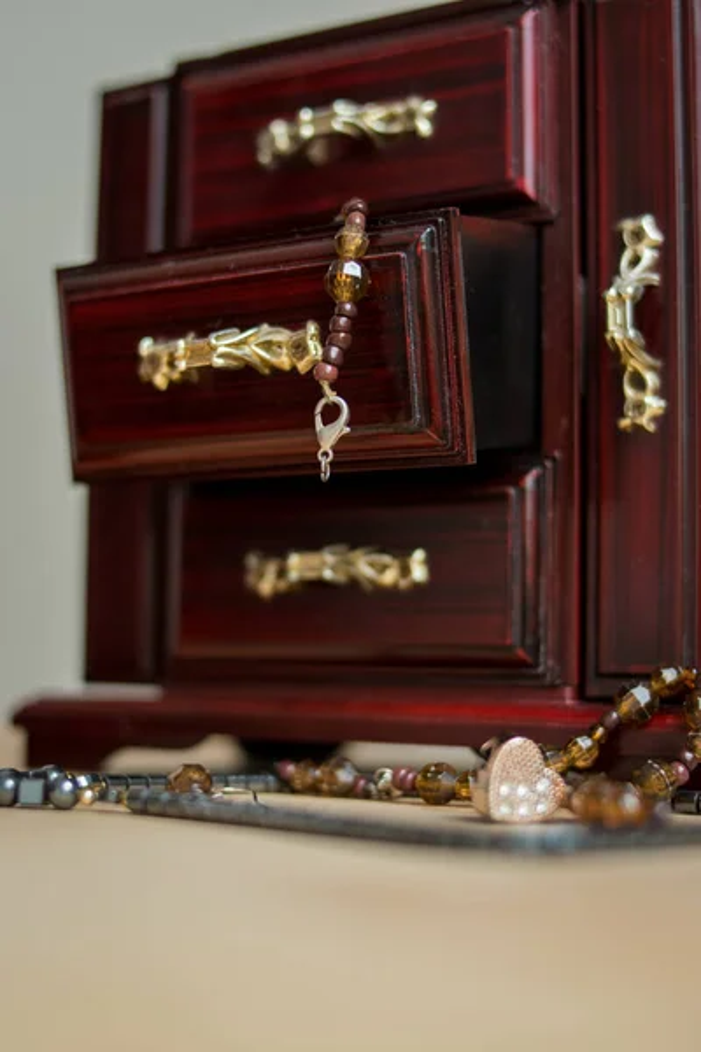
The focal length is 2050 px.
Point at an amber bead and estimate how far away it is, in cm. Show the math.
Position in the image: (610, 803)
Opposite edges: (572, 796), (651, 810)
Size in pixels = √((651 − 572)² + (810 − 796)²) = 80 px
Physical size ≈ 1.3 cm
Distance from the camera = focal length × physical size ÷ size in pixels = 2050 × 1.3 ÷ 80 = 33.3 cm
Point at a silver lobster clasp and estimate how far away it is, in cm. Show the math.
Position in the image: (330, 430)
Opposite edges: (323, 481), (333, 393)
Size in pixels = √((333 − 323)² + (481 − 393)²) = 89 px
Physical size ≈ 1.8 cm
Distance from the camera = focal length × physical size ÷ size in pixels = 2050 × 1.8 ÷ 89 = 41.5 cm
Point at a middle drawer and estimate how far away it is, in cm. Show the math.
Position in the image: (281, 405)
Opposite edges: (67, 381), (533, 325)
Size in pixels = √((533 − 67)² + (381 − 325)²) = 469 px
Physical size ≈ 10.0 cm
Distance from the camera = focal length × physical size ÷ size in pixels = 2050 × 10.0 ÷ 469 = 43.7 cm
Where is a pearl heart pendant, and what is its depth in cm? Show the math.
Position in the image: (517, 784)
Opposite edges: (475, 777), (565, 793)
Size in pixels = √((565 − 475)² + (793 − 777)²) = 91 px
Physical size ≈ 1.7 cm
Distance from the camera = focal length × physical size ÷ size in pixels = 2050 × 1.7 ÷ 91 = 38.3 cm
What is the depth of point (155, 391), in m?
0.45
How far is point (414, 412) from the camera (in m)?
0.41
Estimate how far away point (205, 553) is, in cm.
49.4
